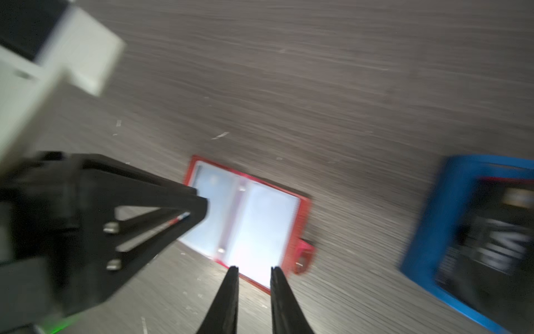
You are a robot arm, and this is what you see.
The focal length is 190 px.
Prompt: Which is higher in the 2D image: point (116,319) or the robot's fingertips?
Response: the robot's fingertips

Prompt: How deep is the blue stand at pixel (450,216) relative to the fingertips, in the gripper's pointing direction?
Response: 58 millimetres

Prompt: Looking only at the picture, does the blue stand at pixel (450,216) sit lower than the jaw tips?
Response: no

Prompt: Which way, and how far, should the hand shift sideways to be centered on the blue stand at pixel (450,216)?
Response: 155 millimetres right

